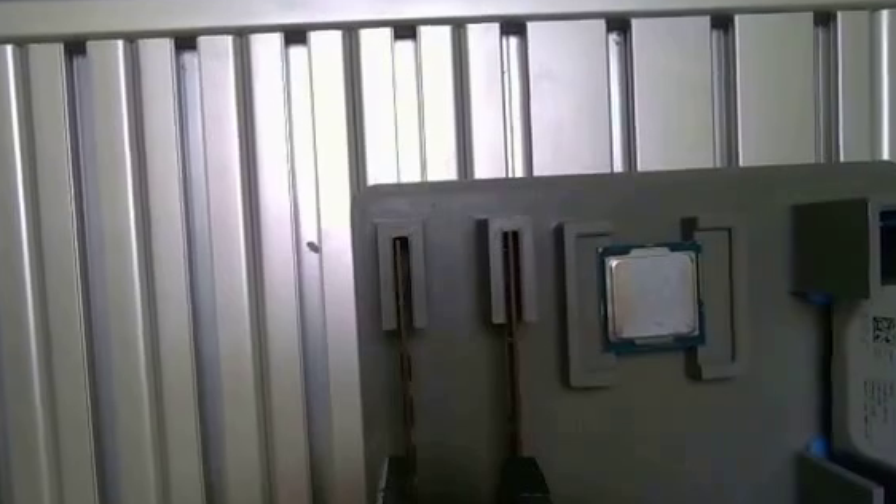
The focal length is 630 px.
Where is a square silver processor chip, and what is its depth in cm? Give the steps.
Position in the image: (651, 283)
Edge pixels: (649, 246), (655, 345)
Size in the image = sqrt((655 - 649)**2 + (345 - 246)**2) = 99 px
Actual size ~ 3.5 cm
Distance = focal length * actual size / size in the image = 630 * 3.5 / 99 = 22.3 cm
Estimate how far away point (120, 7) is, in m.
0.226
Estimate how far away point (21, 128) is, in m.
0.227
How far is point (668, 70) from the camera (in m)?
0.233
